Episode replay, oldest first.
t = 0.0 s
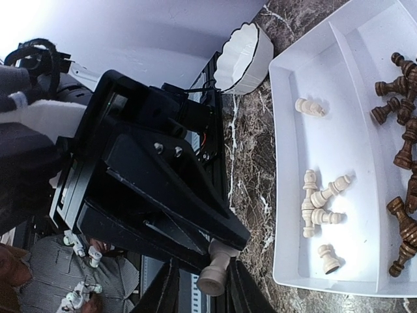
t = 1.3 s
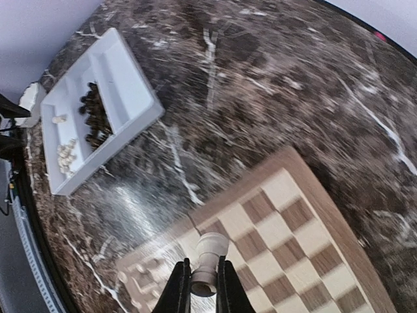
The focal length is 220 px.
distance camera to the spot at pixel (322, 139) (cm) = 25
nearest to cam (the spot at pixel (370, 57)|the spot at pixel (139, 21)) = spot at pixel (370, 57)
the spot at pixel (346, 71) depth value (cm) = 25
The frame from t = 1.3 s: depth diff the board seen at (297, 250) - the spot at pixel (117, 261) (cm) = -10
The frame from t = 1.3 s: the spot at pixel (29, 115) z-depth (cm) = 27
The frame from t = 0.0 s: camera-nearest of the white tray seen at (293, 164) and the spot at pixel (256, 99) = white tray seen at (293, 164)
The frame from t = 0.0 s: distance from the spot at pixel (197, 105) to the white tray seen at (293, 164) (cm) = 26
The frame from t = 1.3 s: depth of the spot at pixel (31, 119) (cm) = 48
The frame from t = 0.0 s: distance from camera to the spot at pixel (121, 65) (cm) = 60
